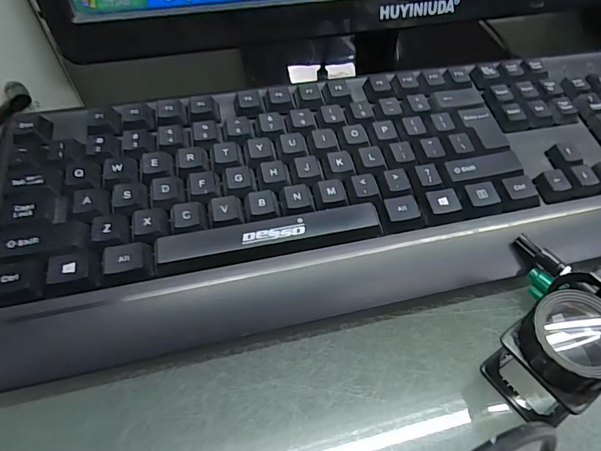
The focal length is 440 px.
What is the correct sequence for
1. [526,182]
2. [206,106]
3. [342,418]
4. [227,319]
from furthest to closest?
1. [206,106]
2. [526,182]
3. [227,319]
4. [342,418]

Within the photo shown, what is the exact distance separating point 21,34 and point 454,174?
269 mm

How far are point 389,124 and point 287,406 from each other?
172 mm

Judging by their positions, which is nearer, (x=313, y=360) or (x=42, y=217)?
(x=313, y=360)

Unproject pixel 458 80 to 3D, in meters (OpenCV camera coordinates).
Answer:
(0.109, -0.100, 0.291)

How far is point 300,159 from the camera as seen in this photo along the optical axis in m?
0.252

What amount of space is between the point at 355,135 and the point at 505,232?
104mm

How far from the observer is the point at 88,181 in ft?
0.808

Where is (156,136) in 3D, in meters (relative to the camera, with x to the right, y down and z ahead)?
(-0.082, -0.051, 0.265)

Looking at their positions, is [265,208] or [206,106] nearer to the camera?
[265,208]

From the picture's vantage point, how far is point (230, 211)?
0.234 metres

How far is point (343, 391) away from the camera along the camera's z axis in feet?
0.663

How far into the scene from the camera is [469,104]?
278 millimetres

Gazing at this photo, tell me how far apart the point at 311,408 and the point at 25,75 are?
0.878 feet

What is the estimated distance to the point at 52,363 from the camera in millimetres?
212

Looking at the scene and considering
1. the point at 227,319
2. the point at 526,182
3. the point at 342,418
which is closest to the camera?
the point at 342,418

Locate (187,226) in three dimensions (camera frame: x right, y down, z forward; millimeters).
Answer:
(-56, 1, 229)

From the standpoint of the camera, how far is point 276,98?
0.919ft

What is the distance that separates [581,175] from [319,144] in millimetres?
158

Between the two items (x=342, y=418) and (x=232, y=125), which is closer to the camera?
(x=342, y=418)

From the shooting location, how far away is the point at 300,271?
0.220m

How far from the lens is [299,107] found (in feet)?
0.903
